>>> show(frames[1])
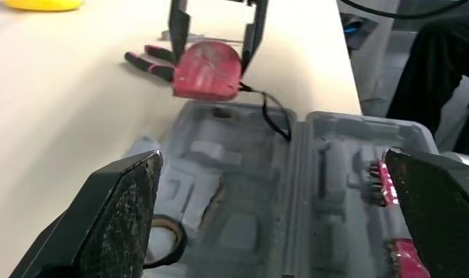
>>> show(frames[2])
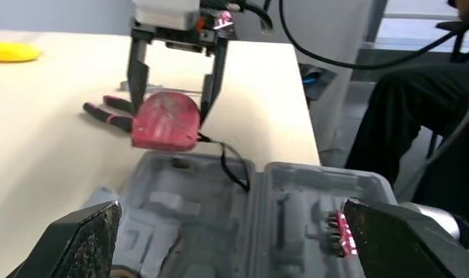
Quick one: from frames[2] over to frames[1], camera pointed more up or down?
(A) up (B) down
B
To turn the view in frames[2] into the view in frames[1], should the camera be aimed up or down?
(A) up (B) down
B
